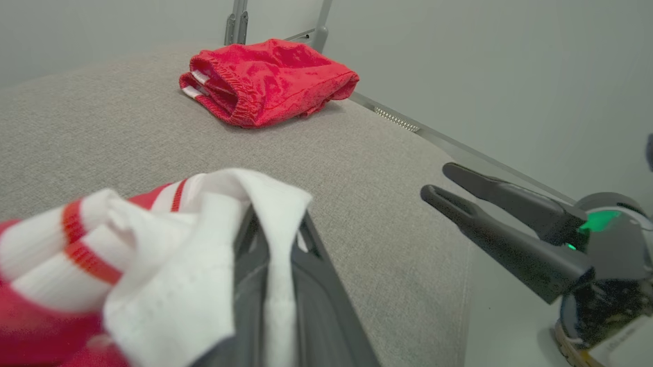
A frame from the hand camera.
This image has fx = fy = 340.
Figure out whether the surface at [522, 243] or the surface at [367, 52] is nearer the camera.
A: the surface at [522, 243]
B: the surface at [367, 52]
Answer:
A
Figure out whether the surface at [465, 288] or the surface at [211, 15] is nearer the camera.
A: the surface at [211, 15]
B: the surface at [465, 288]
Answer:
B
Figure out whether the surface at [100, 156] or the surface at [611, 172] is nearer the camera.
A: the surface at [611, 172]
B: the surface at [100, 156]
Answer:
B
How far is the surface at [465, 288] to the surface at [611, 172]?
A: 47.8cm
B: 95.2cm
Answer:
B
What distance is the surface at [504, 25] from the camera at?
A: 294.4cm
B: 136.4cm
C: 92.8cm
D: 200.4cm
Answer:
C
